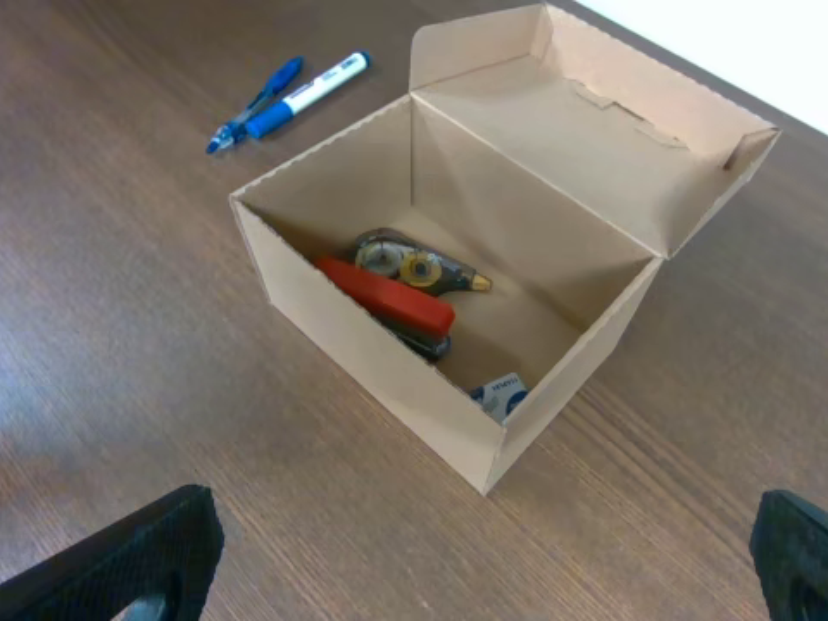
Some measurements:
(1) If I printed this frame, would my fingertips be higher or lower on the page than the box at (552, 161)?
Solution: lower
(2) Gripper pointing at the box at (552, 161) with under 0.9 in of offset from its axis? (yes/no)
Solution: no
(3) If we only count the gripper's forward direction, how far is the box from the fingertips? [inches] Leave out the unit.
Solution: 10.8
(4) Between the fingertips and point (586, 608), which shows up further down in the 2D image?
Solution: point (586, 608)
